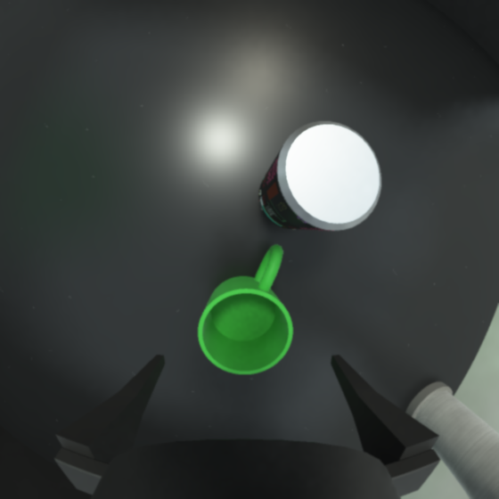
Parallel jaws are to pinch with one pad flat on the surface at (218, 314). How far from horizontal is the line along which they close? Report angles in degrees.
90
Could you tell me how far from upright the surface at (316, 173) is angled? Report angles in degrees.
90
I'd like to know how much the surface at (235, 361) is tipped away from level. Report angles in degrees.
88
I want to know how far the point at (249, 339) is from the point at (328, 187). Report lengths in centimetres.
18.6
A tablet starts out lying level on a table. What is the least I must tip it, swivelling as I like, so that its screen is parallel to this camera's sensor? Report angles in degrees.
6
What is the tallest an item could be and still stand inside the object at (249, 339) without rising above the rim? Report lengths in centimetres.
5.9
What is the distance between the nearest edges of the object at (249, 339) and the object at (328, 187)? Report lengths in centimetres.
1.7
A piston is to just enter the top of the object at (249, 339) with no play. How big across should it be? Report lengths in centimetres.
7.0
